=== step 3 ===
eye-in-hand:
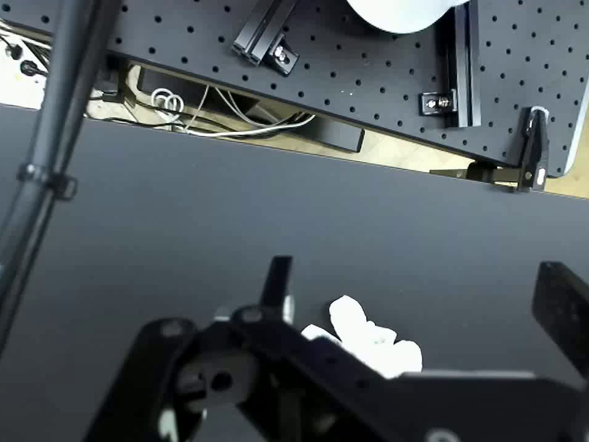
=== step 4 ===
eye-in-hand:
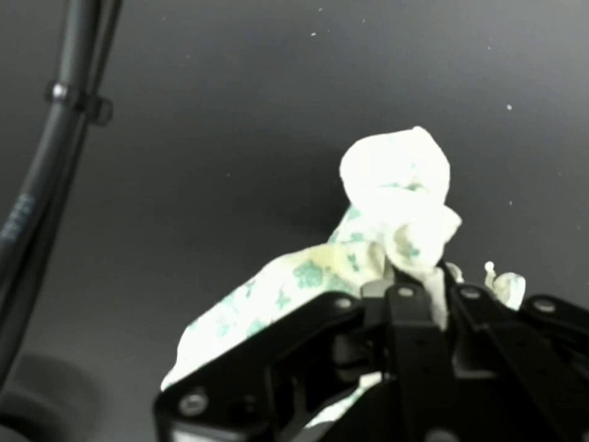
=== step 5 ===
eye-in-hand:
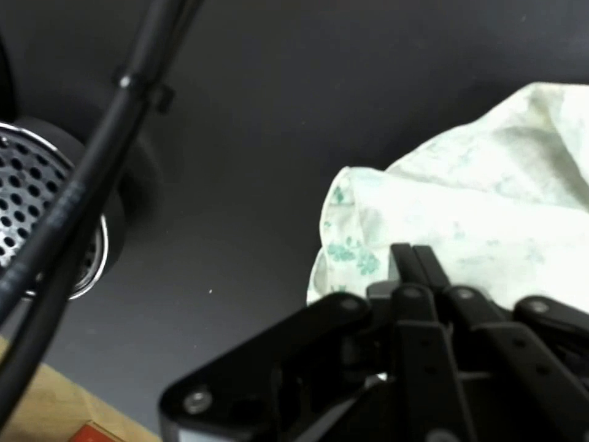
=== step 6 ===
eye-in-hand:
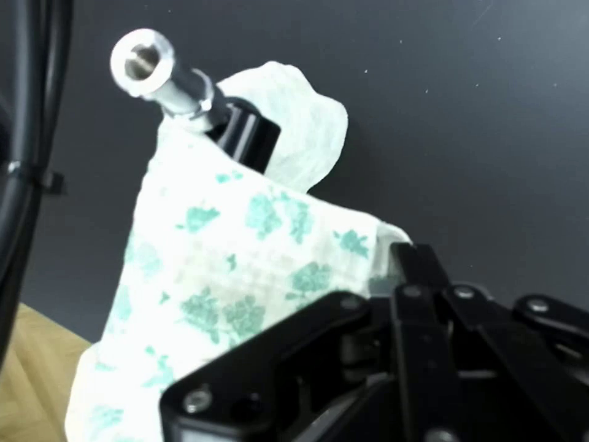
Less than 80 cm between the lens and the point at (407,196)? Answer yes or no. yes
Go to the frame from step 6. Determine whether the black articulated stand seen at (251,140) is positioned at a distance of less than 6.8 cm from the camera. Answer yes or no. no
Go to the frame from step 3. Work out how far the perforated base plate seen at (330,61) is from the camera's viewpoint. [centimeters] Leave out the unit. 49.2
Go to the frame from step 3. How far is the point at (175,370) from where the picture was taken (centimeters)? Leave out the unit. 9.7
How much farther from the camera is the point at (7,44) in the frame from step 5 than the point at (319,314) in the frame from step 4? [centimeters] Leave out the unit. 10.6
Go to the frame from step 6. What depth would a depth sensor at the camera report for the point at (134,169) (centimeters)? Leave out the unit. 38.9
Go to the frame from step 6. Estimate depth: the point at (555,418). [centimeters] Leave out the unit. 7.1
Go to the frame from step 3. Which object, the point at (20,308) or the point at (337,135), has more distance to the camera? point at (337,135)
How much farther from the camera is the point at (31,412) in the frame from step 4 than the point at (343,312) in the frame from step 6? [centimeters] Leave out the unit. 23.9
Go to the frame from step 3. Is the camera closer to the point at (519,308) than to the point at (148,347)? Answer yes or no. no
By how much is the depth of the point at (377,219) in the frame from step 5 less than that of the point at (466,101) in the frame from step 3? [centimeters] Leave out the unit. 32.3
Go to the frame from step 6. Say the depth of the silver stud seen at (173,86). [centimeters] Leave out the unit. 11.4
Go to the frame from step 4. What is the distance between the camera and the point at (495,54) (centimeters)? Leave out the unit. 25.2
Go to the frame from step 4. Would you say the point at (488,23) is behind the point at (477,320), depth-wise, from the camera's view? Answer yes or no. yes
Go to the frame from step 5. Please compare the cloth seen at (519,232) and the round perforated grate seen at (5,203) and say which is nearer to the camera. cloth
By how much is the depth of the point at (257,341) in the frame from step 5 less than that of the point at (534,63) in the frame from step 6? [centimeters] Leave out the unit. 19.4
